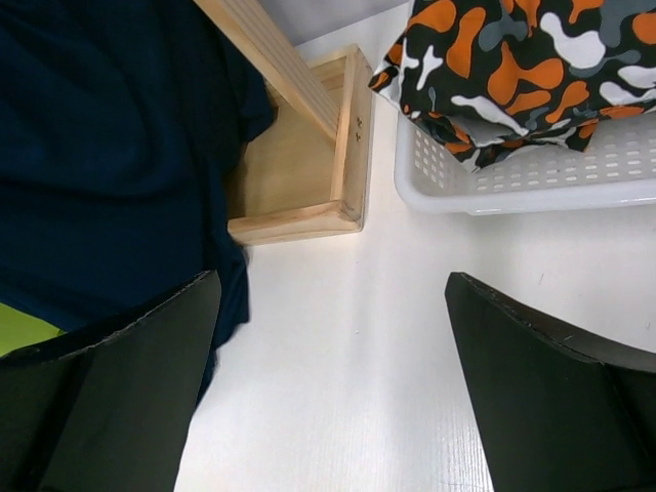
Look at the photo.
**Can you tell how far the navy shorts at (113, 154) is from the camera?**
37.1 centimeters

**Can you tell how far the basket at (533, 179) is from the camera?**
36.7 centimeters

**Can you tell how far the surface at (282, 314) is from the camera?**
46.6 centimeters

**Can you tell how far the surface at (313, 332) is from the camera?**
43.7 centimeters

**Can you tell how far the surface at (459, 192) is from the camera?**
38.6 centimeters

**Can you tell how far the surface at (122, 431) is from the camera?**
8.5 centimeters

